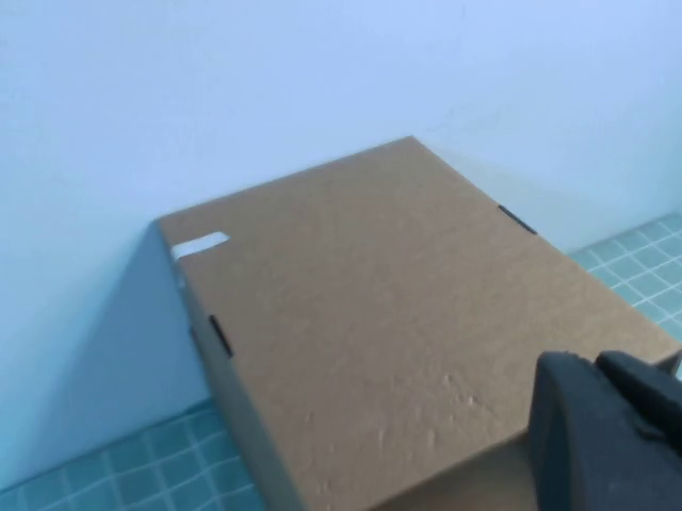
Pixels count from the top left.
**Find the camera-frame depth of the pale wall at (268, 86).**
48.8 cm.

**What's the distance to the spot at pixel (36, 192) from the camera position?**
45.5 cm.

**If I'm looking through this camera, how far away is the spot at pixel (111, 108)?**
44.4 cm.

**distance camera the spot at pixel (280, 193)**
53.9 cm.

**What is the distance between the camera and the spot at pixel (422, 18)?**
51.9 cm.

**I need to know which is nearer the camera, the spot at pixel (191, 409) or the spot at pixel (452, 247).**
The spot at pixel (452, 247).

